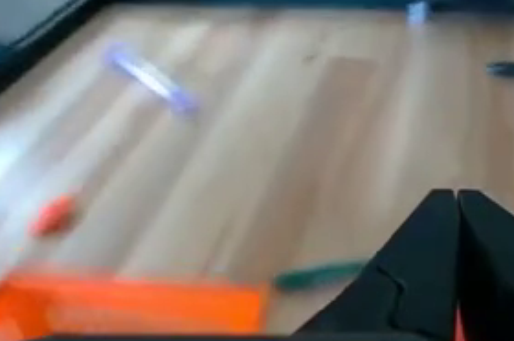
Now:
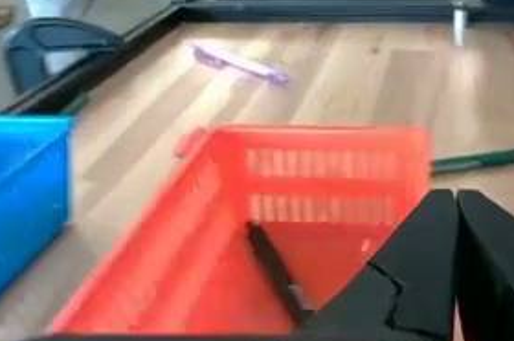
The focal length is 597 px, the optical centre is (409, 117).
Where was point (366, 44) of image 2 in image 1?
[303, 48]
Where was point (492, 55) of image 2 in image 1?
[444, 68]
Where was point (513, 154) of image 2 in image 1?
hidden
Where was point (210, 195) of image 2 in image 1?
out of view
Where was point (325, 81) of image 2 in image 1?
[239, 110]
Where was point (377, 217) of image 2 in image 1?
out of view
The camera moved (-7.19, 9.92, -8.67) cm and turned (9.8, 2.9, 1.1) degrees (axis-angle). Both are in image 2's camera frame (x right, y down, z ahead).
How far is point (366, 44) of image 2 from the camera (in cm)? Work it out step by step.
Match in image 1: (303, 48)
Lens distortion: small
With the camera's turn undone = (303, 48) rotated by (-9.8, -2.9, -1.1) degrees = (272, 153)
Parallax in y = 153 - 44 = 109 px
Pixels from centre = 153 - 117 = 36 px
Depth = (focal length · move down - pixels from centre · move ahead) / parallax = (597 · 9.92 - 36 · (-8.67)) / 109 = (5922.24 - (-312.12)) / 109 = 6234.36 / 109 = 57.2 cm
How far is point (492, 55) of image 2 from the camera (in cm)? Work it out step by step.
Match in image 1: (444, 68)
Lens distortion: small
With the camera's turn undone = (444, 68) rotated by (-9.8, -2.9, -1.1) degrees = (414, 170)
Parallax in y = 170 - 55 = 115 px
Pixels from centre = 170 - 117 = 53 px
Depth = (focal length · move down - pixels from centre · move ahead) / parallax = (597 · 9.92 - 53 · (-8.67)) / 115 = (5922.24 - (-459.51)) / 115 = 6381.75 / 115 = 55.5 cm
